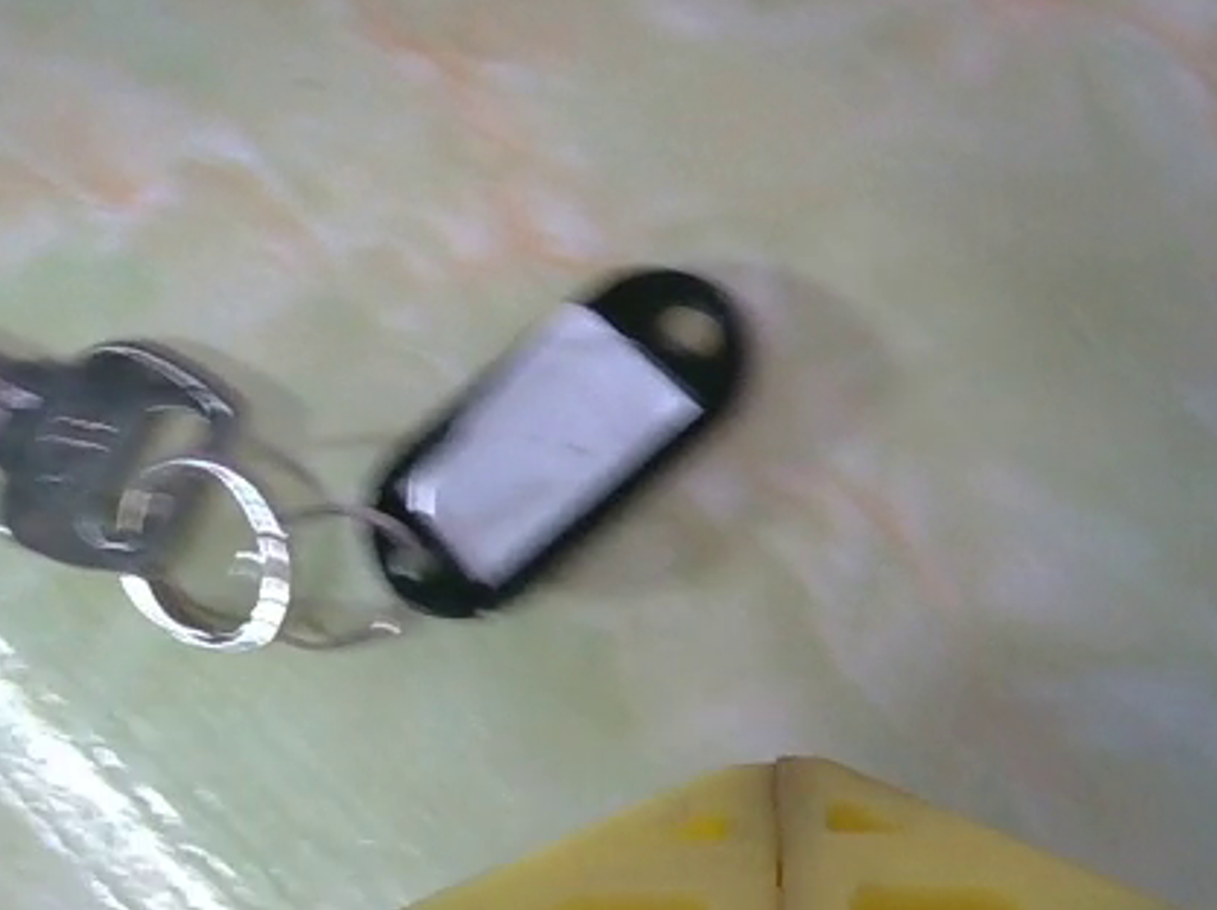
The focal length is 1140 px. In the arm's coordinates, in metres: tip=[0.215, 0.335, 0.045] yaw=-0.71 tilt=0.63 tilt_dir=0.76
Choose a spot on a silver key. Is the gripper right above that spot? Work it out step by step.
Silver key: pixel (62, 456)
Where the gripper would land: (751, 761)
Offset right in the image ≈ -0.076 m
Offset up in the image ≈ 0.035 m
Image right, in the arm's axes = (cos(yaw), sin(yaw)) = (cos(-0.71), sin(-0.71)) = (0.758, -0.652)
Image up, in the arm's axes = (-sin(yaw), cos(yaw)) = (0.652, 0.758)
Move = offset right · image right + offset up · image up = -0.076 · (0.758, -0.652) + 0.035 · (0.652, 0.758) = (-0.035, 0.076) m
New position = tip + move = (0.215, 0.335) + (-0.035, 0.076) = (0.180, 0.411) m
Distance to move = √((-0.035)² + 0.076²) = 0.084 m
Lined up (within 0.02 m)? 0.084 ≥ 0.02, so no
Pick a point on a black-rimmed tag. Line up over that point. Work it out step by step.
Black-rimmed tag: pixel (564, 436)
Where the gripper would land: (751, 761)
Offset right in the image ≈ -0.021 m
Offset up in the image ≈ 0.037 m
Image right, in the arm's axes = (cos(yaw), sin(yaw)) = (cos(-0.71), sin(-0.71)) = (0.758, -0.652)
Image up, in the arm's axes = (-sin(yaw), cos(yaw)) = (0.652, 0.758)
Move = offset right · image right + offset up · image up = -0.021 · (0.758, -0.652) + 0.037 · (0.652, 0.758) = (0.008, 0.042) m
New position = tip + move = (0.215, 0.335) + (0.008, 0.042) = (0.223, 0.377) m
Distance to move = √(0.008² + 0.042²) = 0.043 m
Lined up already (within 0.02 m)? 0.043 ≥ 0.02, so no
